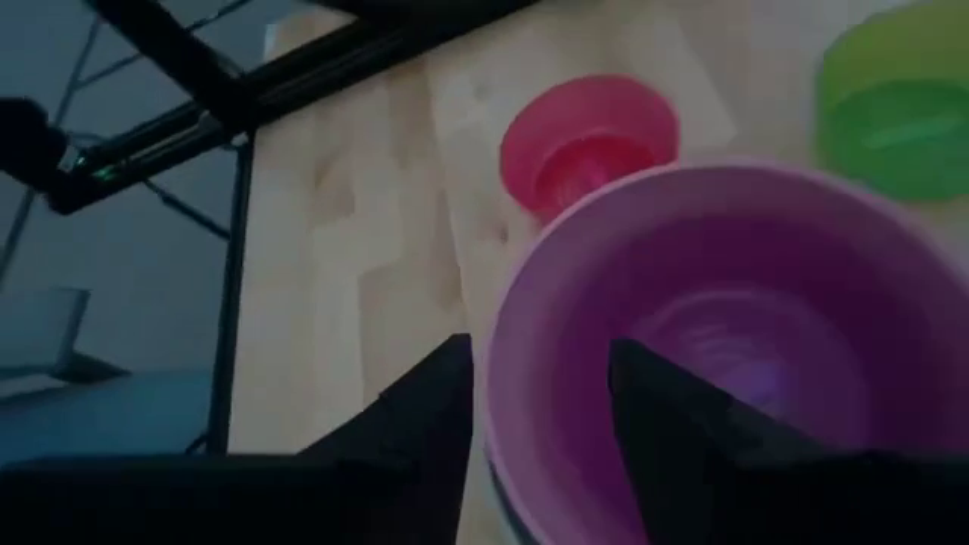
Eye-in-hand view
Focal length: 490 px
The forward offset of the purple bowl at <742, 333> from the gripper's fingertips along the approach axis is 9.7 cm.
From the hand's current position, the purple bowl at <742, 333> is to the right.
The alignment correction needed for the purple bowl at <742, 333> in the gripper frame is 10.1 cm to the right and 4.4 cm down.
